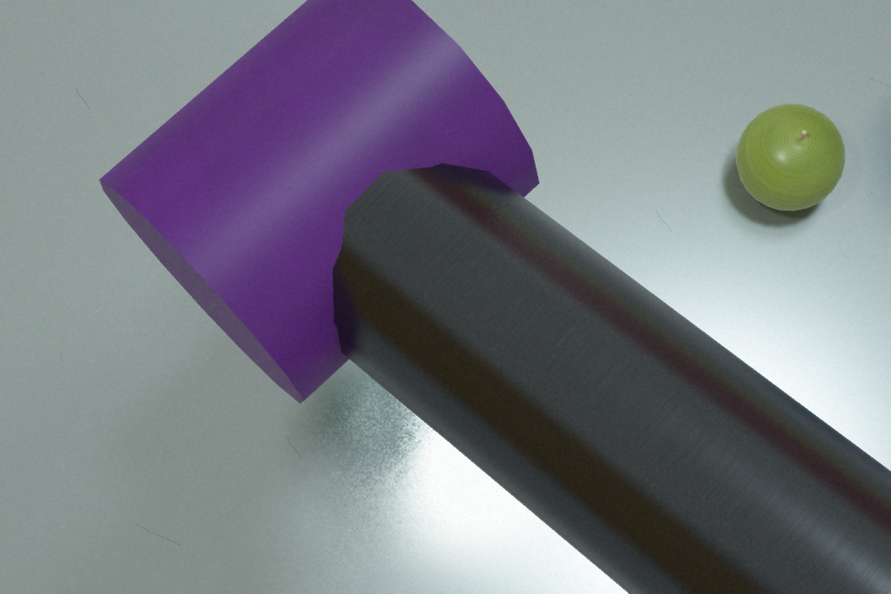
Who's farther from the camera here, pixel x=575, y=480 or pixel x=794, y=206?
=> pixel x=794, y=206
When you look at this picture and think about how far things are from the camera, which would you say is nearer, pixel x=651, y=283 or pixel x=614, y=334?
=> pixel x=614, y=334
Tell me the distance from the viewpoint to pixel x=846, y=431. I need it in centimeters. Just the number.
=> 87
Find the real distance, not the image one, between pixel x=837, y=139 and pixel x=651, y=283. I need it in centimeters. Just the number.
=> 13
Can you estimate how far pixel x=846, y=431 is from pixel x=614, y=334, in centimeters? Just the number.
=> 53
